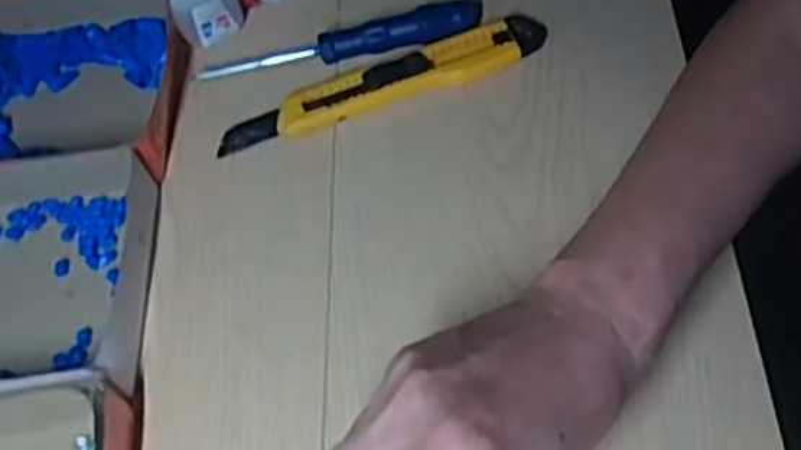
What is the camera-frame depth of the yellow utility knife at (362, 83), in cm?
47.7
